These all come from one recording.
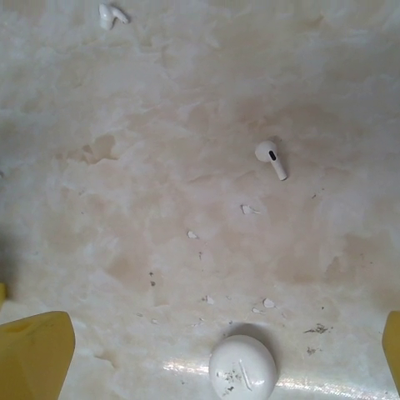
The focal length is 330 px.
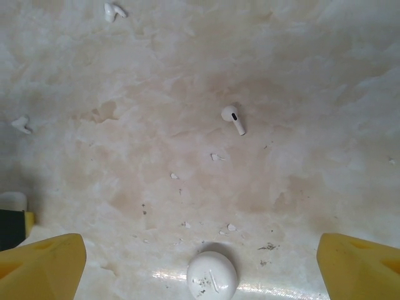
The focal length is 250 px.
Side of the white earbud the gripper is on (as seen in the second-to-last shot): right
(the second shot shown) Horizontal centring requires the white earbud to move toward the right.
